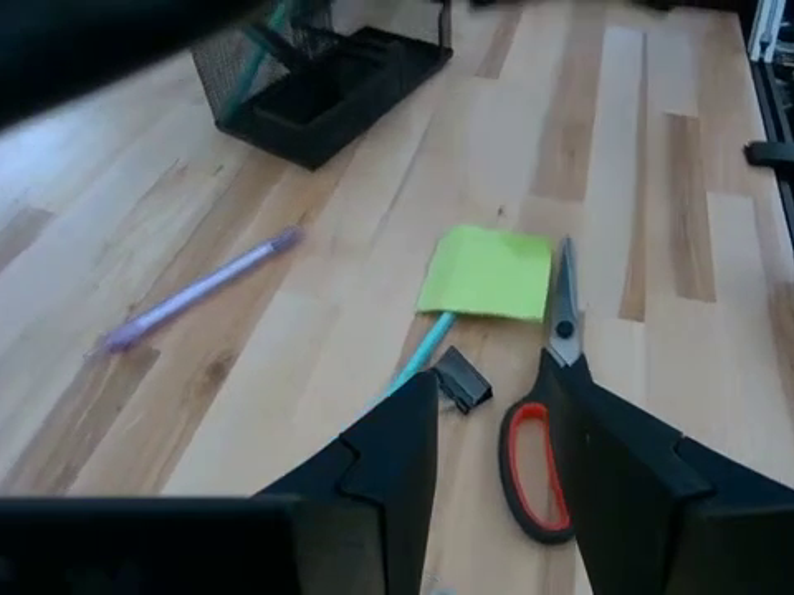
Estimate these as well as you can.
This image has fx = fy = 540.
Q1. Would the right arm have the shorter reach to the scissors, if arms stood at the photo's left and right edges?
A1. Yes.

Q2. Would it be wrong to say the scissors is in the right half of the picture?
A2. No.

